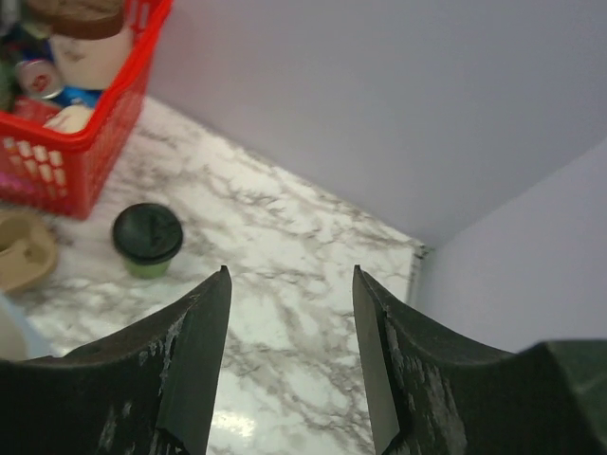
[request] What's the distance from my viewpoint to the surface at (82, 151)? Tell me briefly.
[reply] The camera is separated from the surface at (82, 151) by 0.382 m.
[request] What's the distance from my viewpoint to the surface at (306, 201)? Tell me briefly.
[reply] The camera is separated from the surface at (306, 201) by 0.756 m.
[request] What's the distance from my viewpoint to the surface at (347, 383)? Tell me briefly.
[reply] The camera is separated from the surface at (347, 383) by 0.610 m.
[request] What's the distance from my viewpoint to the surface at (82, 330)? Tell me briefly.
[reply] The camera is separated from the surface at (82, 330) by 0.504 m.
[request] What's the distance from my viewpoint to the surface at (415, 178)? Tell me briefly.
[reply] The camera is separated from the surface at (415, 178) by 0.688 m.
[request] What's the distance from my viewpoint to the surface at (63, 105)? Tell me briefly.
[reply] The camera is separated from the surface at (63, 105) by 0.530 m.
